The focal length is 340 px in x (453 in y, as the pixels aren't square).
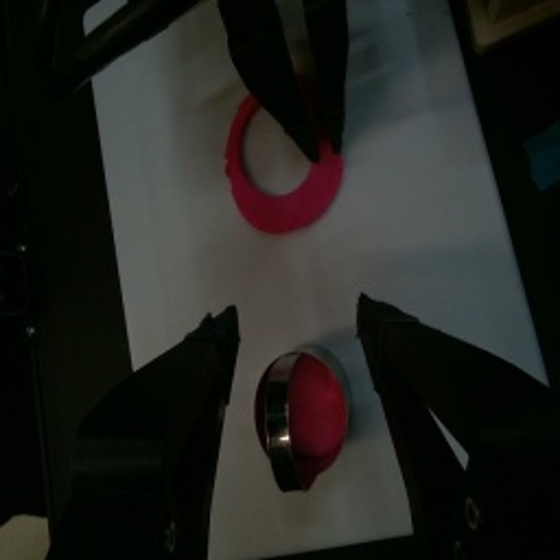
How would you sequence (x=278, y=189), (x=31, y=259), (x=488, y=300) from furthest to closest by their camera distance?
1. (x=31, y=259)
2. (x=278, y=189)
3. (x=488, y=300)

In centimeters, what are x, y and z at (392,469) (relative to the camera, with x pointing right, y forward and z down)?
(6.6, 19.5, 8.1)

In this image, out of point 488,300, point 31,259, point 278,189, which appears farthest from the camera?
point 31,259

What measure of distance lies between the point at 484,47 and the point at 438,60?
0.075ft

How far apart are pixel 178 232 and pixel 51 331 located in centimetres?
13.8

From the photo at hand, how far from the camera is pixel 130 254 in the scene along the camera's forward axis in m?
0.264

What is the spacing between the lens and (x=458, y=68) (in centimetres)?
19.4

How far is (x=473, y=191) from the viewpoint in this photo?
188 mm

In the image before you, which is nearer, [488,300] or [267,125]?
[488,300]

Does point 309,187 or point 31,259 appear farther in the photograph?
point 31,259

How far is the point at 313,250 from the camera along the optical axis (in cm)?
21.6

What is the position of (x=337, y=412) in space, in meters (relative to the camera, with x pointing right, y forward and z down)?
(0.032, 0.184, 0.053)

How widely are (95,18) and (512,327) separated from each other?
13.89 inches

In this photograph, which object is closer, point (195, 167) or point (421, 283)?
point (421, 283)

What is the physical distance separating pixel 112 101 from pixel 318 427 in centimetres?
24.9

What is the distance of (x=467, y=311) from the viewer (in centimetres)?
18.6

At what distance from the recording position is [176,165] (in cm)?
25.3

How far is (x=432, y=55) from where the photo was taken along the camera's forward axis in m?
0.199

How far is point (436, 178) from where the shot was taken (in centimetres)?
19.5

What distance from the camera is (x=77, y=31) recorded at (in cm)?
29.5

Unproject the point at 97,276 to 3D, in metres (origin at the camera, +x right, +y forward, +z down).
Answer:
(-0.145, 0.274, -0.002)

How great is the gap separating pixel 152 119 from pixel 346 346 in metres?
0.194

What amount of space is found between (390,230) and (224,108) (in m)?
0.132
